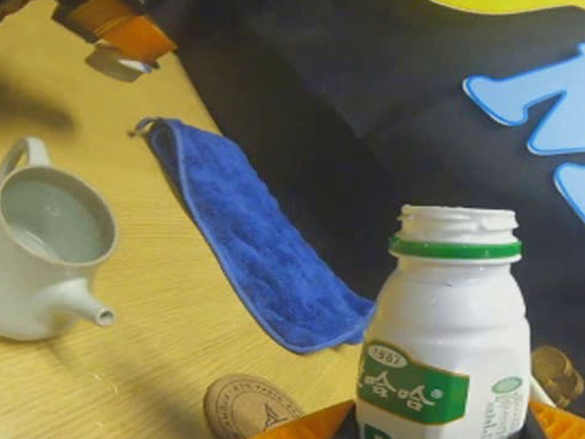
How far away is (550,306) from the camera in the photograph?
1.278ft

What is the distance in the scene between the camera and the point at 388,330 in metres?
0.097

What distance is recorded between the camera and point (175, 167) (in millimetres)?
333

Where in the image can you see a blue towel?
(254, 238)

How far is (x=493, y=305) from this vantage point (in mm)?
86

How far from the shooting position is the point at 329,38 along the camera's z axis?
0.523m

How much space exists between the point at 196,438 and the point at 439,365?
0.156 meters

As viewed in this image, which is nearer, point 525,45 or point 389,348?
point 389,348

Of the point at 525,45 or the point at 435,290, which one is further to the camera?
the point at 525,45

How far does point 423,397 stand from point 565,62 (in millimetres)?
586

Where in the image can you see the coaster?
[250, 411]

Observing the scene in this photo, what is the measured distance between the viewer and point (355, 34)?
1.664 feet

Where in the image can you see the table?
[39, 391]

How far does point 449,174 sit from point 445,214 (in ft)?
1.283

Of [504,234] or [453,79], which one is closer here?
[504,234]

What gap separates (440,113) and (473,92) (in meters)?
0.062

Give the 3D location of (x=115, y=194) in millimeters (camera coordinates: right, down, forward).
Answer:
(-143, -30, 255)

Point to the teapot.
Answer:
(27, 253)

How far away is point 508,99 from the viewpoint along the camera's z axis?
1.383 feet

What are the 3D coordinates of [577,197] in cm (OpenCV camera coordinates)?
(37.1, -5.3, 38.3)

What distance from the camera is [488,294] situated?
0.087 meters
